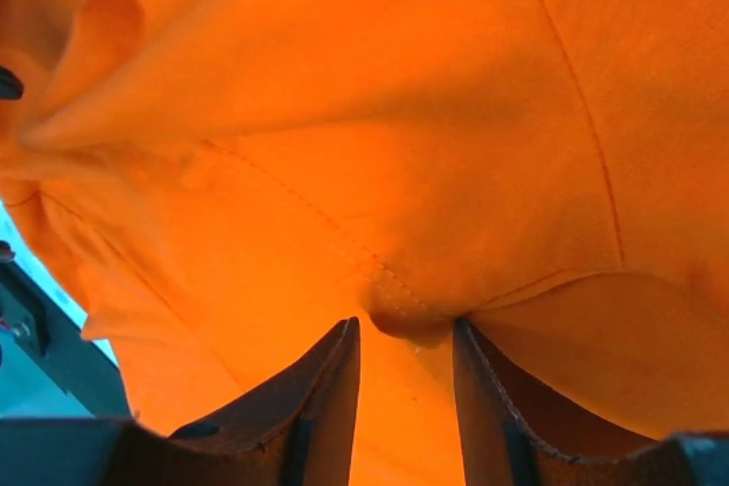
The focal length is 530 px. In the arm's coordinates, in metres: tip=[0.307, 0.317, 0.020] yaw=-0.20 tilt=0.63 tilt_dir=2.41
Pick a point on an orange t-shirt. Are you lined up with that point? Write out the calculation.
Orange t-shirt: pixel (556, 139)
Going straight down, the gripper lands at: (412, 323)
Gap right in the picture ≈ 0.034 m
Gap up in the picture ≈ 0.062 m
Picture right, in the arm's axes = (cos(yaw), sin(yaw)) = (cos(-0.20), sin(-0.20)) = (0.980, -0.199)
Picture up, in the arm's axes = (-sin(yaw), cos(yaw)) = (0.199, 0.980)
Move = gap right × picture right + gap up × picture up = 0.034 × (0.980, -0.199) + 0.062 × (0.199, 0.980) = (0.046, 0.054) m
Goal = tip + move = (0.307, 0.317) + (0.046, 0.054) = (0.353, 0.371) m
Length of the move = √(0.046² + 0.054²) = 0.071 m
Lined up (within 0.02 m)? 0.071 ≥ 0.02, so no
